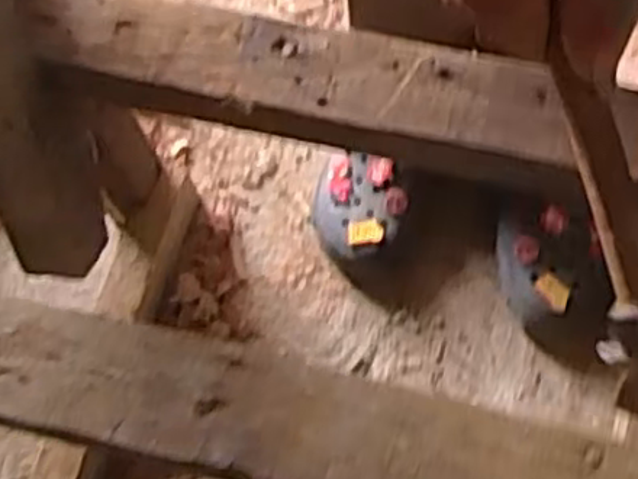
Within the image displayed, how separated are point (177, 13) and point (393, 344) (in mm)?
388

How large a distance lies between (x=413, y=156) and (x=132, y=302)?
0.299 meters

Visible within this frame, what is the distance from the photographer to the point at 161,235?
2.807ft

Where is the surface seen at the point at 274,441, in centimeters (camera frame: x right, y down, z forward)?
(-1.9, 9.3, 43.8)

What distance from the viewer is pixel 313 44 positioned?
53.1 centimetres

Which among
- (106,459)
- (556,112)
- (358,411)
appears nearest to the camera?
(358,411)

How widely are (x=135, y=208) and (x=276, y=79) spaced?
0.359m

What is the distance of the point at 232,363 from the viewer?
1.509ft

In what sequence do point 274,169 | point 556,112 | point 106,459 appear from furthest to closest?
1. point 274,169
2. point 106,459
3. point 556,112

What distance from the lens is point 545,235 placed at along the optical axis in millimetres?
797

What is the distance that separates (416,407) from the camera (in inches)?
17.32

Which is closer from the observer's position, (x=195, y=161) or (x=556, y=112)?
(x=556, y=112)

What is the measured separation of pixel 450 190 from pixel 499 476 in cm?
51.1

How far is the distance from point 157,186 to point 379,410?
1.562 ft

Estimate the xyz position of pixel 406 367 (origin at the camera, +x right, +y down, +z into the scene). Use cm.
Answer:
(7.8, 11.3, 82.6)

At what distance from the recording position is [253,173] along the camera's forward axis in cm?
93.2

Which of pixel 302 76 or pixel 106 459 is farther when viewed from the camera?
pixel 106 459

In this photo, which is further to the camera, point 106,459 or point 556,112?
point 106,459

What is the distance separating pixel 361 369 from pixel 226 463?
1.322 ft

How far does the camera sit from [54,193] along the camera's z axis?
589 millimetres

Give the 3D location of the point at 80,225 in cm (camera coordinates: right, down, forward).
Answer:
(-14.5, -0.8, 60.7)

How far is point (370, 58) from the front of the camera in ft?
1.713

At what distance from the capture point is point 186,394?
1.491 feet
